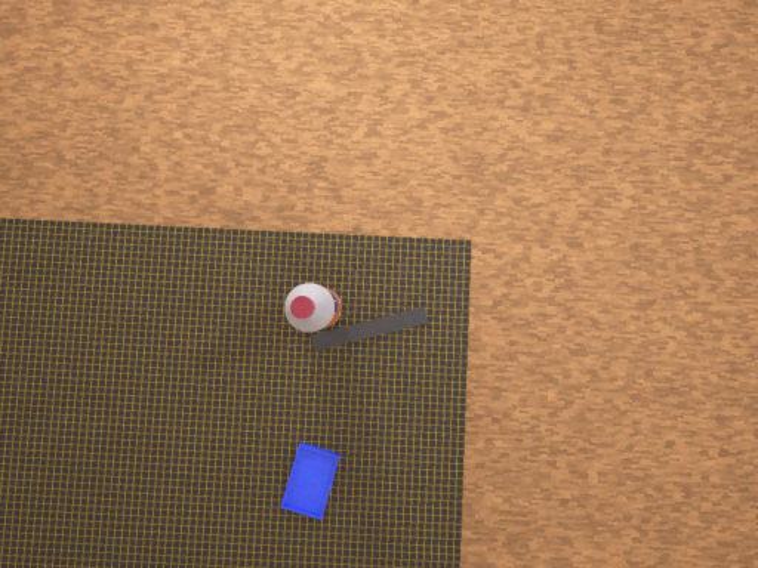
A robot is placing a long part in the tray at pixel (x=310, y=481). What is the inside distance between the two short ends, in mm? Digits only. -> 98
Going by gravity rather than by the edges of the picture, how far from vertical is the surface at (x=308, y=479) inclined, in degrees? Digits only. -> 90
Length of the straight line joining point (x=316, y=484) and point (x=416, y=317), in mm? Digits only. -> 323
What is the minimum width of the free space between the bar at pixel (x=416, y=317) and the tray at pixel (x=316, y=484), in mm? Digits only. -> 153
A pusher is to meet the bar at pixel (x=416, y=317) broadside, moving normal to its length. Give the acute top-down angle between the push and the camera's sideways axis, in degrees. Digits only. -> 76
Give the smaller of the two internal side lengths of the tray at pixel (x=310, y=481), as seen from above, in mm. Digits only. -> 62
